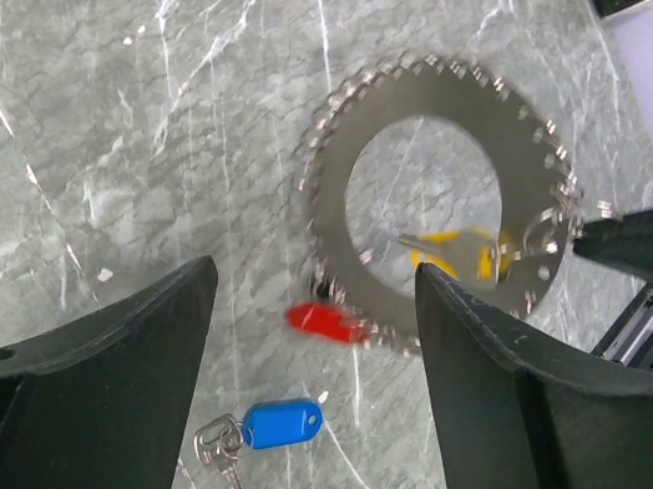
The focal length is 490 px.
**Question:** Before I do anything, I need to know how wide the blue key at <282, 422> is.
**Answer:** 2.4 cm.

